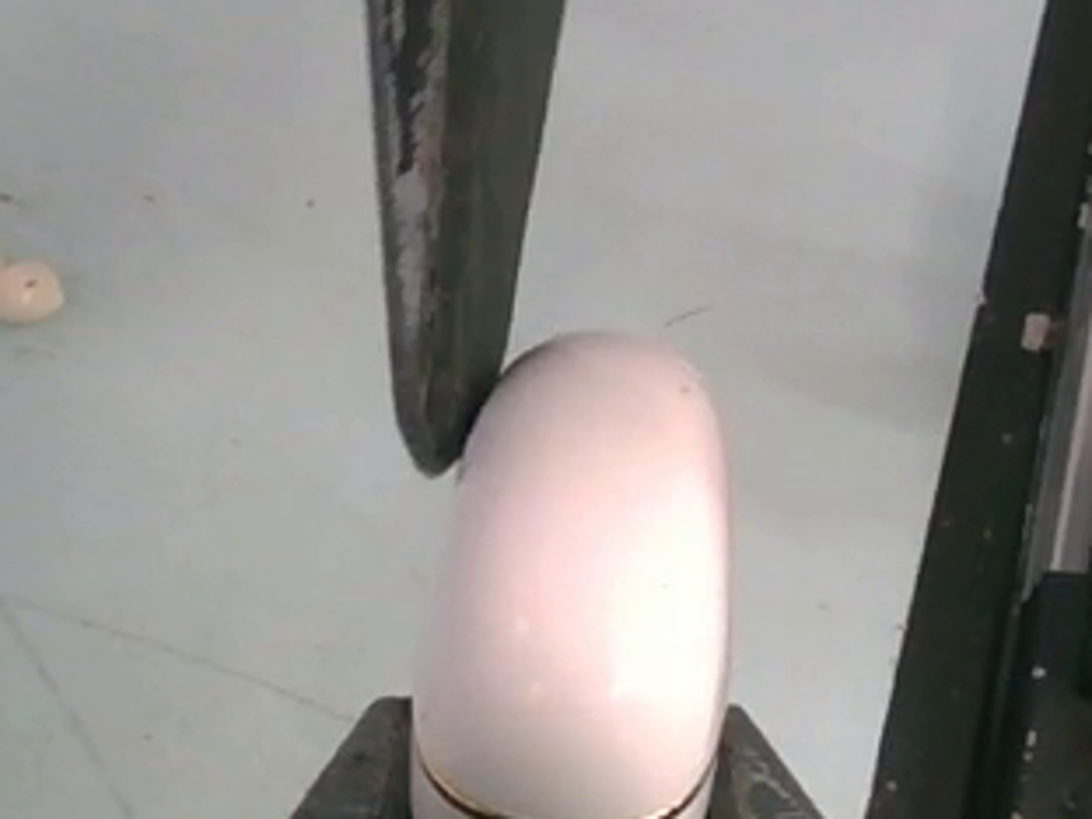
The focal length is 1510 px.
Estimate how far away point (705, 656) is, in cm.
10.8
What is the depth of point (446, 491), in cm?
38.0
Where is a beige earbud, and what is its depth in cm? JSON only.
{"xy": [15, 281], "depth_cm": 38.2}
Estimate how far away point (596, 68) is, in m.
0.464
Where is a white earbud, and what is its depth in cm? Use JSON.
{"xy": [572, 687], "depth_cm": 10.2}
